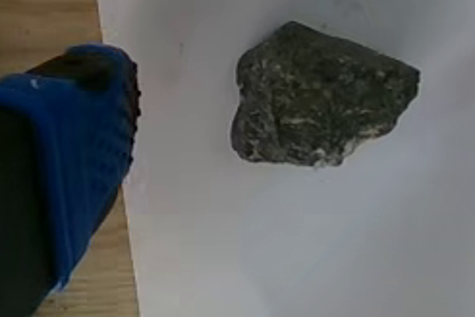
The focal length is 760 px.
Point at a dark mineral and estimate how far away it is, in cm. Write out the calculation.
Location: (321, 93)
Opposite edges: (240, 89), (408, 103)
Apparent size = sqrt((408 - 240)**2 + (103 - 89)**2) = 169 px
Actual size ~ 2.4 cm
Depth = focal length * actual size / apparent size = 760 * 2.4 / 169 = 10.8 cm
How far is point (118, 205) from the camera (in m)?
0.14
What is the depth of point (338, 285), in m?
0.14
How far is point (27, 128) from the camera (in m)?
0.10
